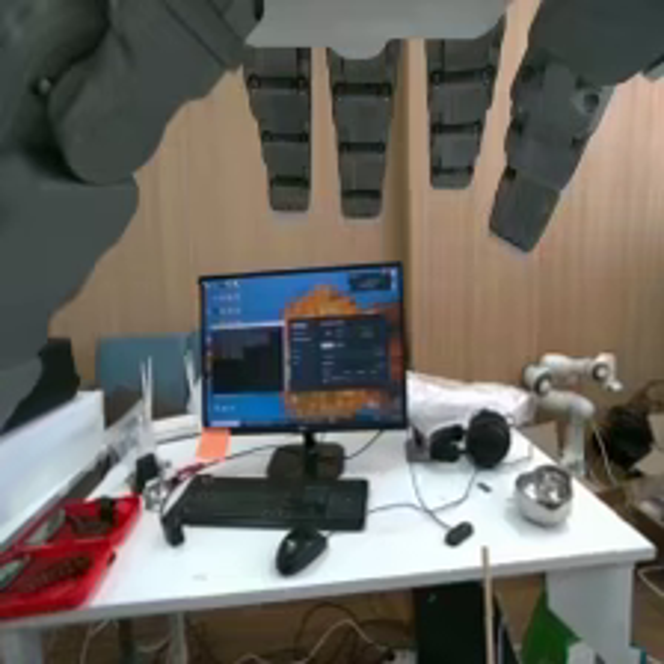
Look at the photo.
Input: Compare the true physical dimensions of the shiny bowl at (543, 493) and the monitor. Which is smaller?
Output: shiny bowl
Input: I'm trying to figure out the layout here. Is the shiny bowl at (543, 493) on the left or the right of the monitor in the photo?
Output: right
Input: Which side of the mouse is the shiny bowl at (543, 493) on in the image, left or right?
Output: right
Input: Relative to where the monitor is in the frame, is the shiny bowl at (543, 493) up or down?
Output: down
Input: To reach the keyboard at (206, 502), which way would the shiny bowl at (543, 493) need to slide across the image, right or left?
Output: left
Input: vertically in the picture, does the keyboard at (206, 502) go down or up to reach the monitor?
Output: up
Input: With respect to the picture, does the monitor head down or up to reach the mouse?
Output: down
